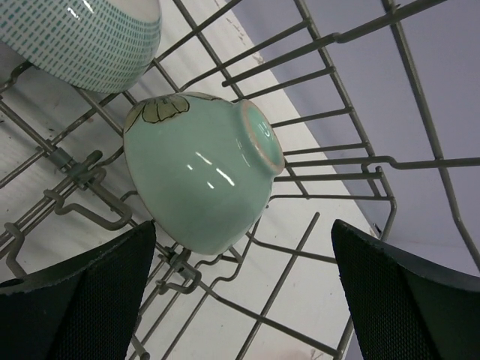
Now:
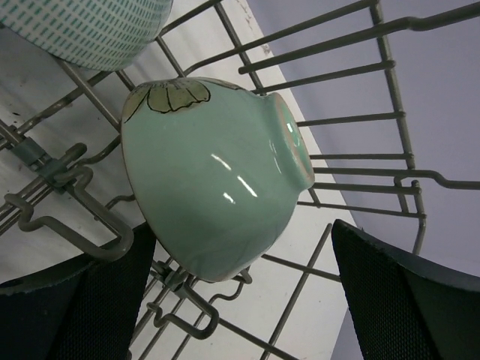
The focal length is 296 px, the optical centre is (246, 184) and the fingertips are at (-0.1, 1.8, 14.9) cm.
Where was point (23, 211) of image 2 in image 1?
[57, 201]
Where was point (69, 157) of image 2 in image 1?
[89, 161]
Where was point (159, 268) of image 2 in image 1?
[165, 252]
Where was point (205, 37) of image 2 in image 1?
[201, 57]
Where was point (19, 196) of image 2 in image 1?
[53, 191]
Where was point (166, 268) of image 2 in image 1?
[172, 251]
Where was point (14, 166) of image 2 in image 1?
[51, 170]
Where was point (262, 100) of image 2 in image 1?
[232, 106]
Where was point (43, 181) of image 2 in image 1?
[71, 180]
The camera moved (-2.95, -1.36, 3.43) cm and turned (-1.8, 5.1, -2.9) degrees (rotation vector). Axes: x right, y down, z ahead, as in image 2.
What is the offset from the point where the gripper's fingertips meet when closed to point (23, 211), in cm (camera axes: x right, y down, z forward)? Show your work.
Match in image 1: (57, 201)
Lens distortion: small
With the camera's turn undone = (57, 201) rotated by (1.8, -5.1, 2.9) degrees = (17, 182)
Parallax in y = 182 - 211 = -29 px
Pixels from centre = 182 - 184 = -2 px
Depth = (focal length * move down - pixels from centre * move ahead) / parallax = (296 * (-1.36) - (-2) * 3.43) / (-29) = (-402.56 - (-6.86)) / (-29) = -395.7 / (-29) = 13.6 cm
Right of the camera ~ -10.4 cm
Down from the camera ~ 1.2 cm
Offset = (right, down, depth) - fingertips = (-10.4, 1.2, 13.6) - (-0.1, 1.8, 14.9) = (-10.3, -0.6, -1.3) cm
Between the fingers? no
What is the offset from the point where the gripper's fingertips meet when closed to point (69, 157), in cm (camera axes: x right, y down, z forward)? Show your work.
Match in image 1: (89, 161)
Lens distortion: small
With the camera's turn undone = (89, 161) rotated by (1.8, -5.1, 2.9) degrees = (55, 141)
Parallax in y = 141 - 157 = -16 px
Pixels from centre = 141 - 184 = -43 px
Depth = (focal length * move down - pixels from centre * move ahead) / parallax = (296 * (-1.36) - (-43) * 3.43) / (-16) = (-402.56 - (-147.49)) / (-16) = -255.07 / (-16) = 15.9 cm
Right of the camera = (x - centre x) * depth / focal length = (69 - 246) * 15.9 / 296 = -9.5 cm
Down from the camera = (y - centre y) * depth / focal length = (157 - 184) * 15.9 / 296 = -1.5 cm
Offset = (right, down, depth) - fingertips = (-9.5, -1.5, 15.9) - (-0.1, 1.8, 14.9) = (-9.4, -3.3, 1.0) cm
Between the fingers? no
